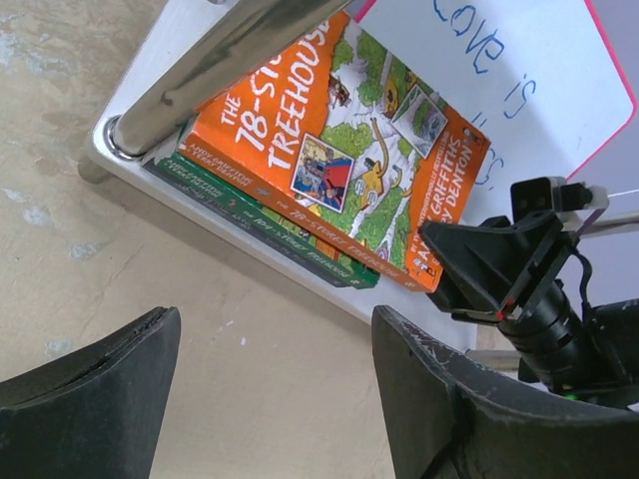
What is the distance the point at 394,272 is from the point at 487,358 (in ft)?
0.939

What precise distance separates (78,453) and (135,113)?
0.661ft

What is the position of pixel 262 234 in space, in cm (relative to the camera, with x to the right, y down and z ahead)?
(-4.2, -0.4, 30.9)

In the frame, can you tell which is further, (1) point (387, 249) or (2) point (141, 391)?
(1) point (387, 249)

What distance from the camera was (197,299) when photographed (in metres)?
0.354

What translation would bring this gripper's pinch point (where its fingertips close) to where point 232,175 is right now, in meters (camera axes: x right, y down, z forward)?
(-0.035, -0.063, 0.098)

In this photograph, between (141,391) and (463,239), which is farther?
(463,239)

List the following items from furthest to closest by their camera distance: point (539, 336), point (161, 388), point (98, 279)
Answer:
point (539, 336) > point (98, 279) > point (161, 388)

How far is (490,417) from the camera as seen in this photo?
61 millimetres

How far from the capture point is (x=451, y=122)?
0.326m

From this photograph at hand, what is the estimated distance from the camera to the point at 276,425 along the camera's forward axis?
1.282 ft

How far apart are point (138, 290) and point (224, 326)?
82 millimetres

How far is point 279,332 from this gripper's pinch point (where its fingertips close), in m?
0.273

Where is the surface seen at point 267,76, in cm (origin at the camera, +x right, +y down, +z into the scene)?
(-3.1, -9.5, 24.8)

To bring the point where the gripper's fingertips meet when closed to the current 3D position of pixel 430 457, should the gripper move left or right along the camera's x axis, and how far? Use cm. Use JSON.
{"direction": "right", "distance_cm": 3.8}

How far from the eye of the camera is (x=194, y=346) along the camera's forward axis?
345 mm

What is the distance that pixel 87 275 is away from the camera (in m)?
0.294

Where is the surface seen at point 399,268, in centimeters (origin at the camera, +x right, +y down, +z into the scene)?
(5.4, 2.0, 29.4)

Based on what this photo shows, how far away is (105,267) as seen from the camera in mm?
304

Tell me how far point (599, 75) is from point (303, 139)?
1.579ft

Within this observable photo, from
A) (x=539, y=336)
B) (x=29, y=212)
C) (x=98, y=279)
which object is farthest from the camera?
(x=539, y=336)

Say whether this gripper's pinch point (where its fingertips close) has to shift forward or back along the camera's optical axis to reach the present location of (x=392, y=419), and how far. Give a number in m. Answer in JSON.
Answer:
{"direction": "back", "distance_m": 0.030}

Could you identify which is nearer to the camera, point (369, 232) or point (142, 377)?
point (142, 377)

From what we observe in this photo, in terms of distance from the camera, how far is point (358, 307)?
40.2 cm

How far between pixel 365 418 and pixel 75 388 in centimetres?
45.1

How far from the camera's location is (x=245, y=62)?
0.594 feet

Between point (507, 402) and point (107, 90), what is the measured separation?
35.3 centimetres
